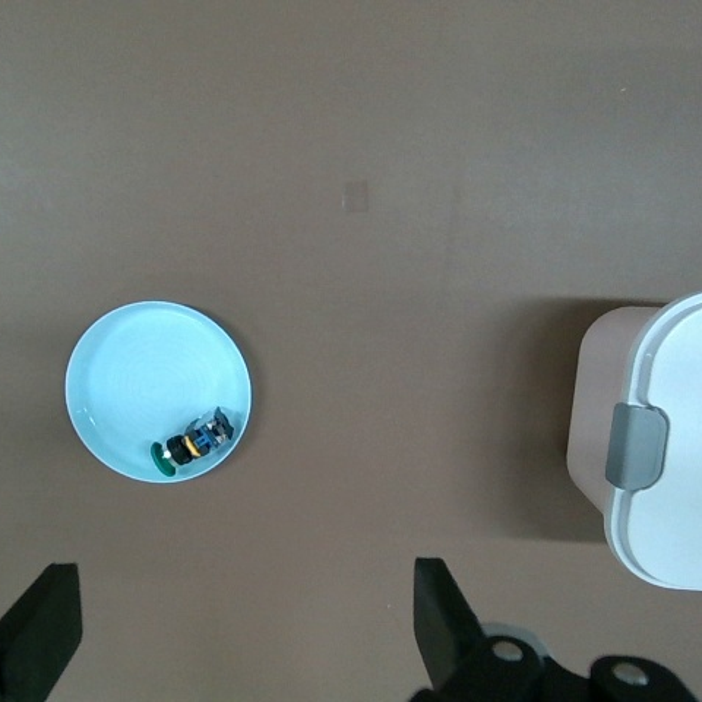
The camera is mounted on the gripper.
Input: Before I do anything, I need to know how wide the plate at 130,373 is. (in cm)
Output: approximately 18.6 cm
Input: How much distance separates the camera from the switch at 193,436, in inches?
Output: approximately 21.6 in
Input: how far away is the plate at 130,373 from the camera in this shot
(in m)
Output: approximately 0.572 m
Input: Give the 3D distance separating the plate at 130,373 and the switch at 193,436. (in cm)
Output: approximately 9.3 cm
